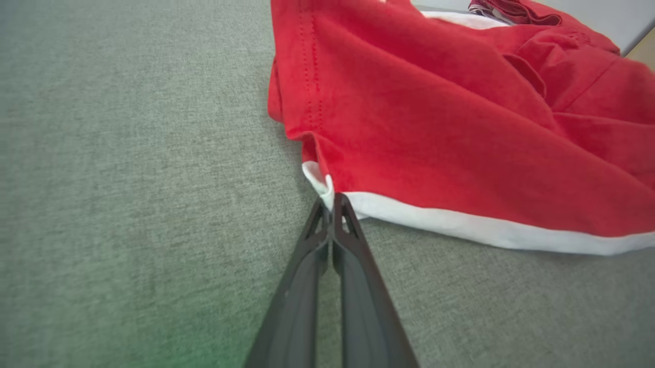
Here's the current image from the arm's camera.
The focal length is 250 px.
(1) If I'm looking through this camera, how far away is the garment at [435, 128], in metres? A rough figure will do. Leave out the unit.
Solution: 0.11
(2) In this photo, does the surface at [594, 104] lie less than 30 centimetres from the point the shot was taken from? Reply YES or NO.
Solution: YES.
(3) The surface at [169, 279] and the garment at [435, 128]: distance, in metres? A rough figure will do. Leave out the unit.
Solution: 0.12
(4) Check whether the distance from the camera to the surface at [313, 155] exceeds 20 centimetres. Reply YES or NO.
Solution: NO.
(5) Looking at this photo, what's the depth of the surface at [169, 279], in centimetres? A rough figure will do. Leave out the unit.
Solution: 8
